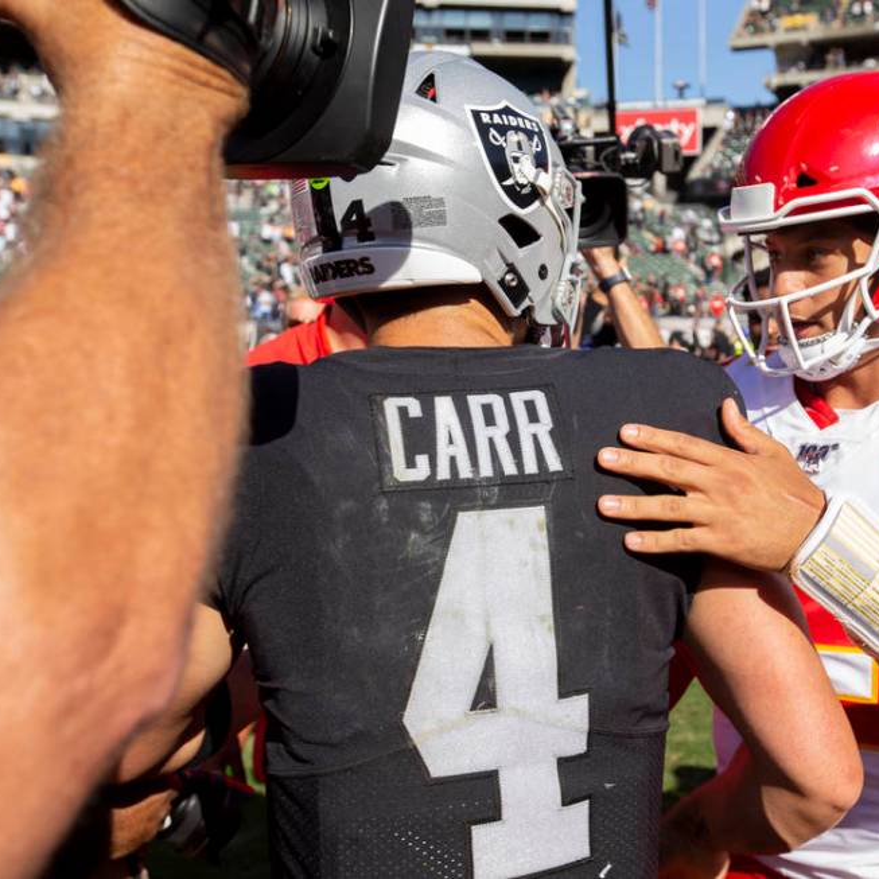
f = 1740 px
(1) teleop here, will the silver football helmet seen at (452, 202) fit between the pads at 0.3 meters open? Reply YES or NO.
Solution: YES
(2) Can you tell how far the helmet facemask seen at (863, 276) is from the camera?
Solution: Approximately 1.76 meters
